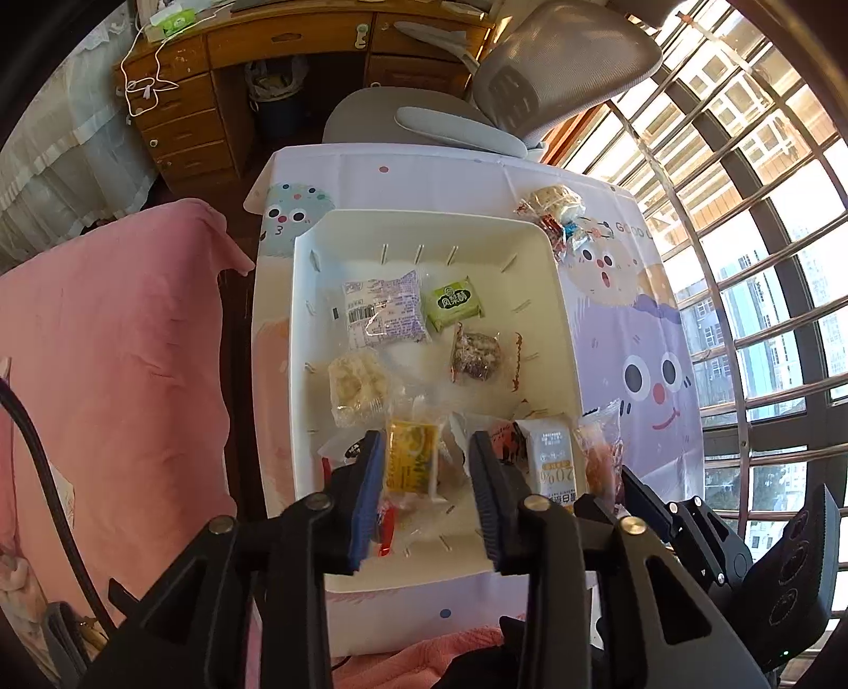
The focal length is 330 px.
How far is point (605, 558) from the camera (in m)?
0.062
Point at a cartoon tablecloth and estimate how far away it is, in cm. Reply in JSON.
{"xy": [625, 345], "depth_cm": 40.4}
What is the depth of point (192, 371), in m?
0.468
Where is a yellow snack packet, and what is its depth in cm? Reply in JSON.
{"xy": [411, 461], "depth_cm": 13.0}
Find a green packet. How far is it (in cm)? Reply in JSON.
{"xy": [455, 303], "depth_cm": 34.0}
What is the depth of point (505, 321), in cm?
36.6
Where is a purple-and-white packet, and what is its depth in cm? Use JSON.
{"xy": [383, 314], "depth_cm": 29.9}
